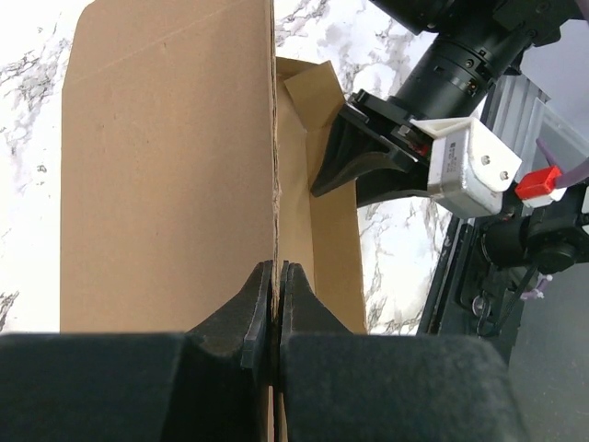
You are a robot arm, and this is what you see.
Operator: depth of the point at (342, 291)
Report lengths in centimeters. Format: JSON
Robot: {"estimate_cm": 35.9}
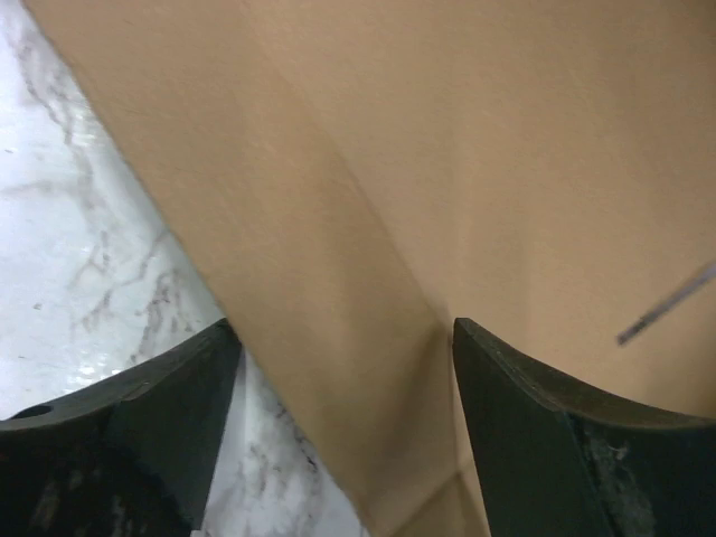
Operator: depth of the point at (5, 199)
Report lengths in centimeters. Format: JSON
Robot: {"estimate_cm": 13.5}
